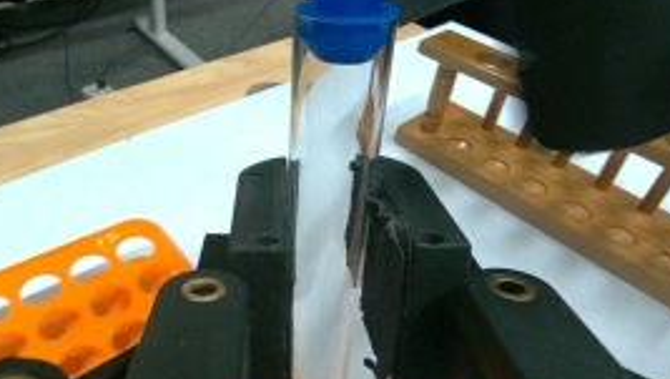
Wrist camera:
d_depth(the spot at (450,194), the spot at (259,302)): 12.3 inches
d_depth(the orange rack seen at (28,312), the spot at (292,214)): 5.3 inches
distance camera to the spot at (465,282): 2.9 inches
